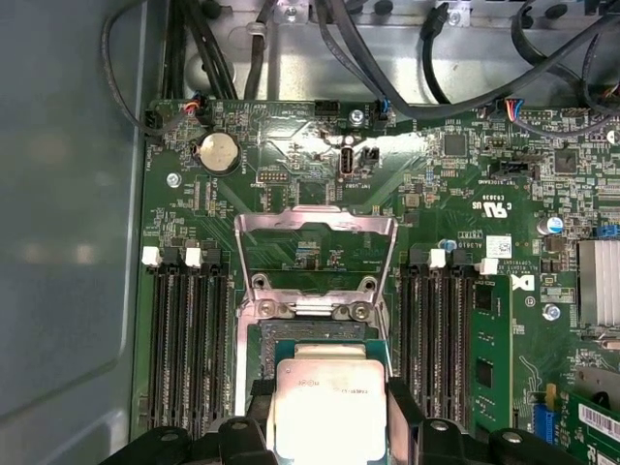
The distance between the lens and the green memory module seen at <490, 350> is 171 millimetres.
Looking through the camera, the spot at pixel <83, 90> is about 149 millimetres away.
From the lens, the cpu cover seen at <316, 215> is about 140 millimetres away.
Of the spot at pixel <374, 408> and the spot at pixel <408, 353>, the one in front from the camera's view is the spot at pixel <374, 408>.
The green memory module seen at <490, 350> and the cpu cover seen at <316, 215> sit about 103 millimetres from each other.
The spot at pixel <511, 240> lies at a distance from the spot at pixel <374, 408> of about 113 millimetres.
